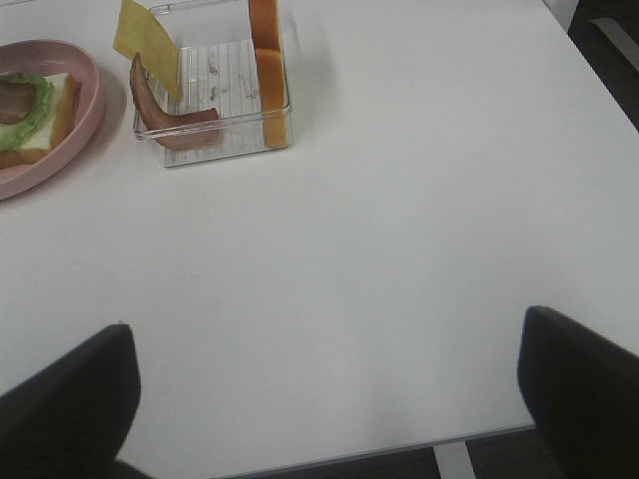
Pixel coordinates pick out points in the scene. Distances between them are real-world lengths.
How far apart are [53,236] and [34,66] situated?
0.750ft

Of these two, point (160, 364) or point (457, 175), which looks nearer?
point (160, 364)

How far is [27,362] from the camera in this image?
14.09 inches

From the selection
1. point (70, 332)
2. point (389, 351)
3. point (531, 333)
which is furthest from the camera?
point (70, 332)

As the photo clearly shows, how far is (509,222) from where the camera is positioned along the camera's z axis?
0.385m

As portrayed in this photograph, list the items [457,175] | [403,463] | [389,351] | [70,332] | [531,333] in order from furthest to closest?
1. [457,175]
2. [70,332]
3. [389,351]
4. [403,463]
5. [531,333]

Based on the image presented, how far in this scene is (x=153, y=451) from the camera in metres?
0.315

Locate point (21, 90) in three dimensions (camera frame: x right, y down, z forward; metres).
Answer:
(-0.288, -0.127, 0.487)

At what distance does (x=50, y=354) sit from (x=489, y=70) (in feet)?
1.467

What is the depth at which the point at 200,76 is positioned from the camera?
52.3 centimetres

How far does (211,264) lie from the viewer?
38.9 cm

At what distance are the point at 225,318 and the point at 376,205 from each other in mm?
149

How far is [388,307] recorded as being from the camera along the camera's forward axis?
354mm

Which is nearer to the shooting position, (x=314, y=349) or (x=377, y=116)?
(x=314, y=349)

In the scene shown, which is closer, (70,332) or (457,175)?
(70,332)

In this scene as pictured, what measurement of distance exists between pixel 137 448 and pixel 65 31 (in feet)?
1.622

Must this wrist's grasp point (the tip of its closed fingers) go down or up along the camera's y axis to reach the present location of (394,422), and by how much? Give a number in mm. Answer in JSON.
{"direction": "down", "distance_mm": 93}

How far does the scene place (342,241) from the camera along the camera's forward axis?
38.9 cm

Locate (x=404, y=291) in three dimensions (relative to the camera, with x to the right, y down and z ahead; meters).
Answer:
(0.061, 0.051, 0.359)

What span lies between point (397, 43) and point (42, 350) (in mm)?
426

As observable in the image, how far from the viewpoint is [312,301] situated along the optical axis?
0.362m

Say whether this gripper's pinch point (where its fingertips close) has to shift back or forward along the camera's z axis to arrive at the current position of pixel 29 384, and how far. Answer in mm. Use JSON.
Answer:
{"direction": "back", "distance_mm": 30}

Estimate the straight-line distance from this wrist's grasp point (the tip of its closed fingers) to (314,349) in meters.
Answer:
0.228

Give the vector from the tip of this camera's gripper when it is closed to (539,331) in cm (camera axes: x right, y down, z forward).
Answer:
(4.8, -0.7, -1.1)

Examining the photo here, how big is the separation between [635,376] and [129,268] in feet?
1.215

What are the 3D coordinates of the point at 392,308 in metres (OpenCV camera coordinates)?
(0.052, 0.062, 0.353)

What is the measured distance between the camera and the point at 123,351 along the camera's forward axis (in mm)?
112
